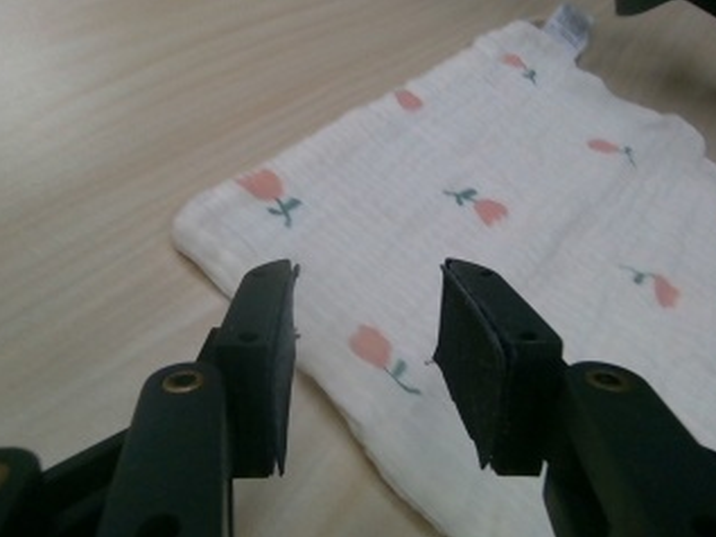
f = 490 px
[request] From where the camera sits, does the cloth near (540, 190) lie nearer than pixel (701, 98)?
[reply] Yes
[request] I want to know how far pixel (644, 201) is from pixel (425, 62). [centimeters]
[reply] That's roughly 13.8 cm.
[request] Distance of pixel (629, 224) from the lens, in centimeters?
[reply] The depth is 25.1 cm.
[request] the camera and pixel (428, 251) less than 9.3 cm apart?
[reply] No
